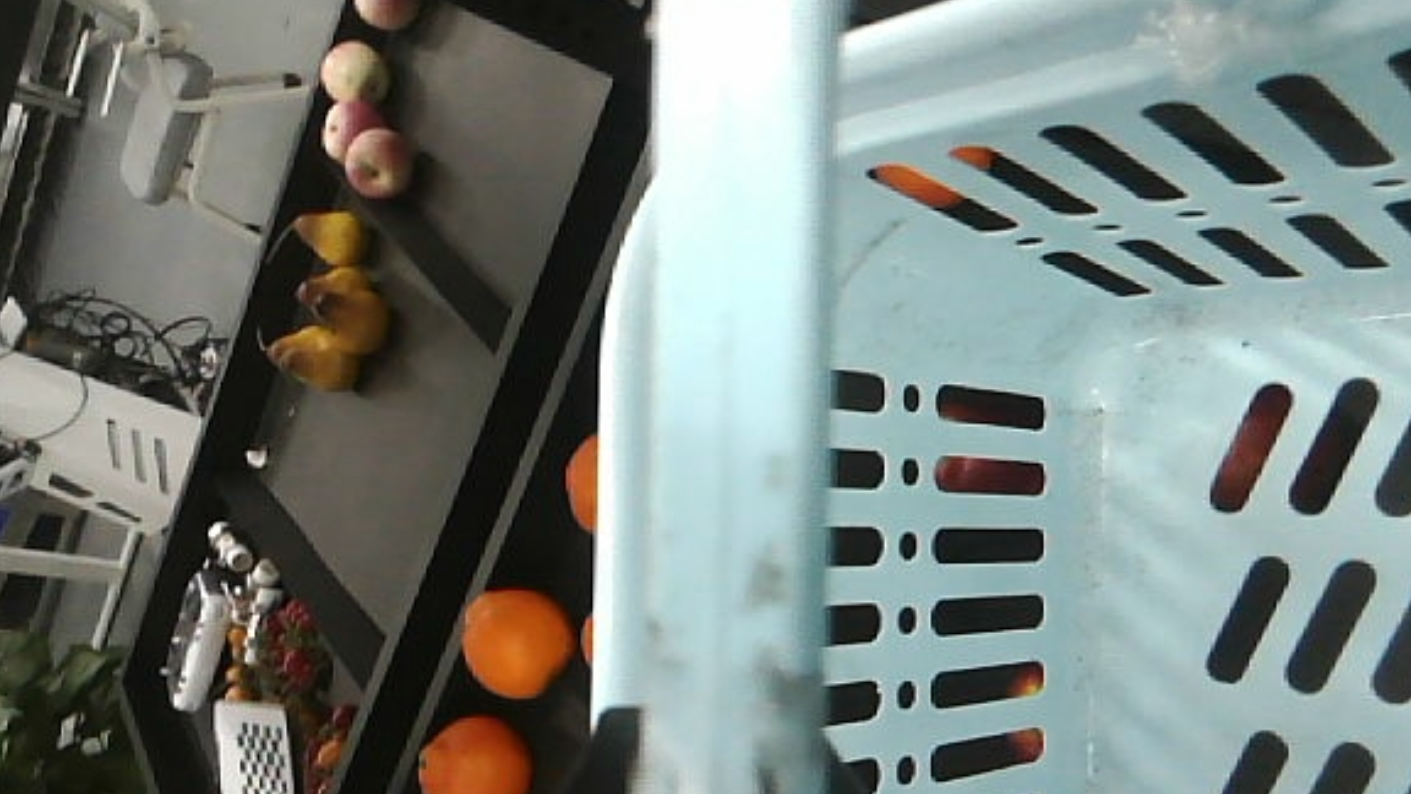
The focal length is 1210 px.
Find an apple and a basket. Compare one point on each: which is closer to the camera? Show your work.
Apple: at (380, 155), depth ≈ 142.7 cm
Basket: at (1164, 528), depth ≈ 30.6 cm
Depths: 30.6 < 142.7
Closer to the camera: basket
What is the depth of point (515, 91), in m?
1.31
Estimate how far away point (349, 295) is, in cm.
141.9
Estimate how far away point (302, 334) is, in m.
1.47
